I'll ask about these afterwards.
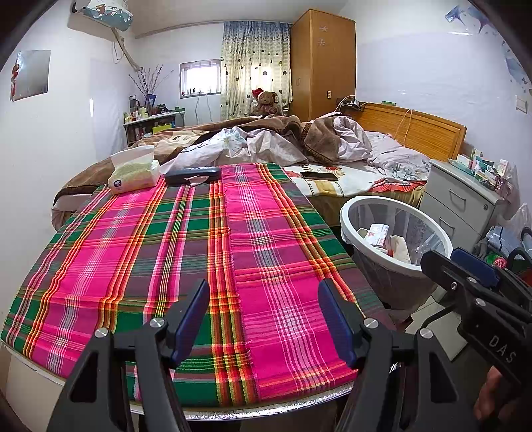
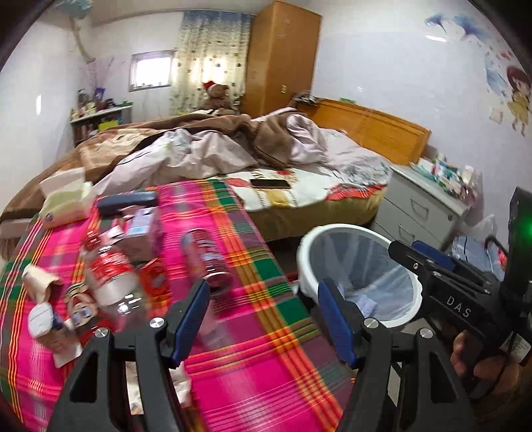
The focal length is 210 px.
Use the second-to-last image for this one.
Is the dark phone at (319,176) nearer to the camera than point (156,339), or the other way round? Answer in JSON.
{"answer": "point (156,339)"}
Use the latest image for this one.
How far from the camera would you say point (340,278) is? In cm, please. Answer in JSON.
{"answer_cm": 44.6}
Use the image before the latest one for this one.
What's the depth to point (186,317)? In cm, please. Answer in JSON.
{"answer_cm": 7.8}
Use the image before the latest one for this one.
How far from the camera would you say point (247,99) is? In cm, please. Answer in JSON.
{"answer_cm": 228.3}
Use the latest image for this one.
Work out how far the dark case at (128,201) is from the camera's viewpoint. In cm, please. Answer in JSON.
{"answer_cm": 34.4}
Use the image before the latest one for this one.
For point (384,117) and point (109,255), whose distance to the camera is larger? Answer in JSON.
{"answer": "point (384,117)"}
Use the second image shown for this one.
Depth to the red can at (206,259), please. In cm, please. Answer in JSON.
{"answer_cm": 22.6}
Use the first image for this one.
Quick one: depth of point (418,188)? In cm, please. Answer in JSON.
{"answer_cm": 77.8}
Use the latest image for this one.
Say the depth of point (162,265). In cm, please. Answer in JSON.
{"answer_cm": 23.0}
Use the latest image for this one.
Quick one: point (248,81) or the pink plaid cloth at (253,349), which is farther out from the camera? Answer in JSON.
{"answer": "point (248,81)"}
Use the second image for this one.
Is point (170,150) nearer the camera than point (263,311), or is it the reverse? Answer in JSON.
{"answer": "point (263,311)"}
